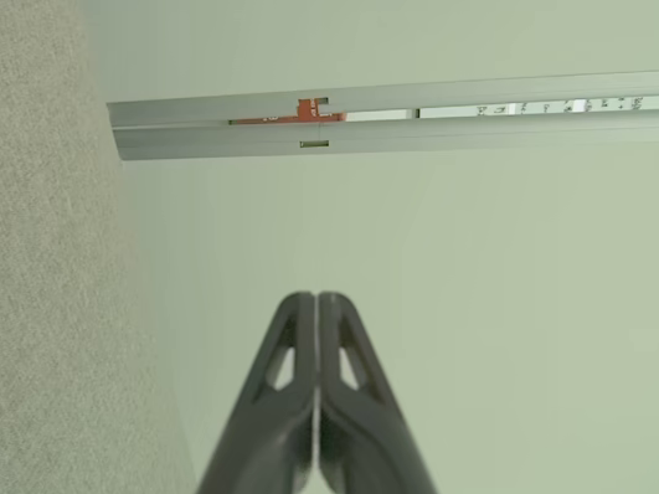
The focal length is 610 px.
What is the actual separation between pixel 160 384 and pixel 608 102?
0.606 metres

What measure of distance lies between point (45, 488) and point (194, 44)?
0.542 meters

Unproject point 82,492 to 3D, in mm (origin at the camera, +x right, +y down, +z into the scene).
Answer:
(-130, 130, 306)

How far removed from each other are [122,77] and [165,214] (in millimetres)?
182

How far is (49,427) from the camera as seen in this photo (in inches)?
10.88

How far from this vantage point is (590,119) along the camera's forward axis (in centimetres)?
74.6

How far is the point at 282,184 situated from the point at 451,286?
28.0 centimetres

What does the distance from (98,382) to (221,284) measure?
0.517 meters

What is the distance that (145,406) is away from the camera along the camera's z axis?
1.373 feet

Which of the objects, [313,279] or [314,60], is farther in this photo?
[313,279]

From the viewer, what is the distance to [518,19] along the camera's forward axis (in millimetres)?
680

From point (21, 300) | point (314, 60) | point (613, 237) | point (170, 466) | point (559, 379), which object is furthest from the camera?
point (559, 379)

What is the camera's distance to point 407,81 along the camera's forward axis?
714 mm

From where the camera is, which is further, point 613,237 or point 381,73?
point 613,237

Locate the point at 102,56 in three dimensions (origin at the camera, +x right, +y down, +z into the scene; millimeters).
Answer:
(-262, -221, 696)

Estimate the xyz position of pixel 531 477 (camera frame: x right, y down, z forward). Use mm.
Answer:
(358, 407, 1062)

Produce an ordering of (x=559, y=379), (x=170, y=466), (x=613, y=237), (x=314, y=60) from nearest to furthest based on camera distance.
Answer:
(x=170, y=466)
(x=314, y=60)
(x=613, y=237)
(x=559, y=379)

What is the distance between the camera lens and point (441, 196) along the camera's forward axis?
79.0 centimetres

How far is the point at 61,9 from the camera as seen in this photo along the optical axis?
1.077 ft

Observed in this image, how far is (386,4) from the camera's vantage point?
67.3 cm

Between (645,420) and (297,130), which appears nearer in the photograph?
(297,130)

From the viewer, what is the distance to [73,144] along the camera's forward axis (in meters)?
0.329

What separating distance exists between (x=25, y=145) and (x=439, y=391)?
804 millimetres
